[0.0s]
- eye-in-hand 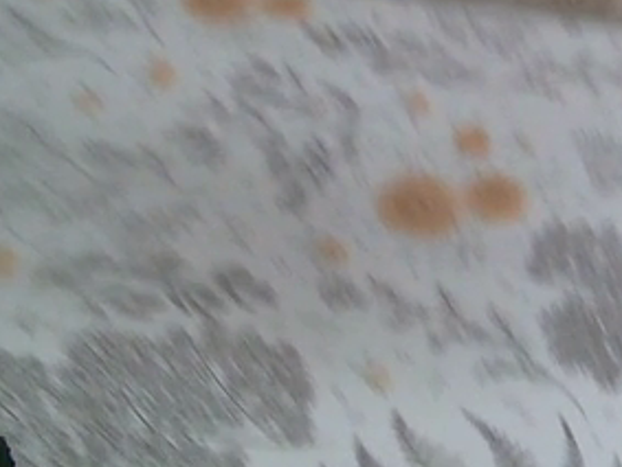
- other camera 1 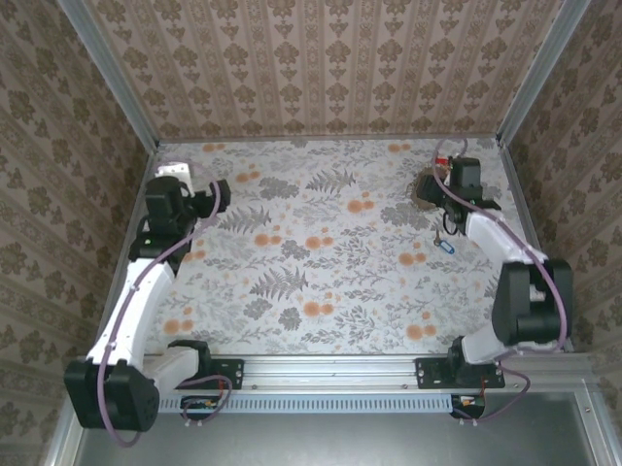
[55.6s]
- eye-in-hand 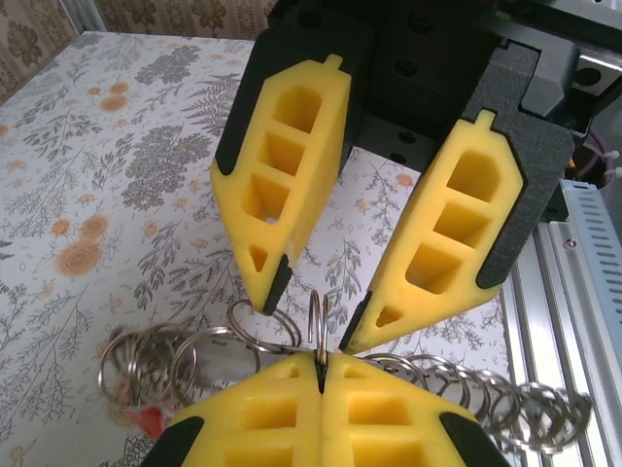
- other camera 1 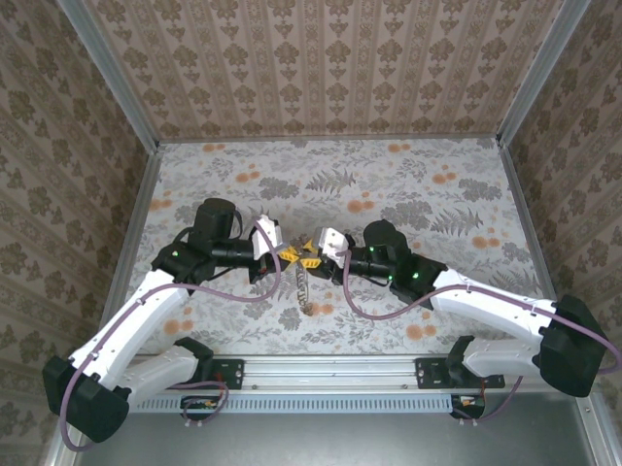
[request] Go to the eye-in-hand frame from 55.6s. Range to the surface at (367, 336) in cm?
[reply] That's 9.1 centimetres.
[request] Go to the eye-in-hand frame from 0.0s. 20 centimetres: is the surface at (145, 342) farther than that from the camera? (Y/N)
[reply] Y.
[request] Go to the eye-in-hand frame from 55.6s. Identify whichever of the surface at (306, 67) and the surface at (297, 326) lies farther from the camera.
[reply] The farther one is the surface at (297, 326).
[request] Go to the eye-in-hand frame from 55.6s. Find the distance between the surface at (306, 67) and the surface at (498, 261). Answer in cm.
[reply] Estimated: 6.5 centimetres.
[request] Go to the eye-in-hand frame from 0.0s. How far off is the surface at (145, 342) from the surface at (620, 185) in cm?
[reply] The distance is about 25.2 centimetres.
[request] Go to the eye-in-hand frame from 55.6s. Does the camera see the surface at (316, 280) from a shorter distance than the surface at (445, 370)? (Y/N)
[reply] N.
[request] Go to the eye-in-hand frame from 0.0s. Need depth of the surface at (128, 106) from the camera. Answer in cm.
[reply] 45.7 centimetres, roughly.
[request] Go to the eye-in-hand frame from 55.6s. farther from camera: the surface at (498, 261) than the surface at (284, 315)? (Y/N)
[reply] N.
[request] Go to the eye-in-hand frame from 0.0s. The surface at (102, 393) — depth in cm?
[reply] Roughly 37.0 centimetres from the viewpoint.
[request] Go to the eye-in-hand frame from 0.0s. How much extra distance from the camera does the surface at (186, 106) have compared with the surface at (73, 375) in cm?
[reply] 8.6 centimetres, approximately.
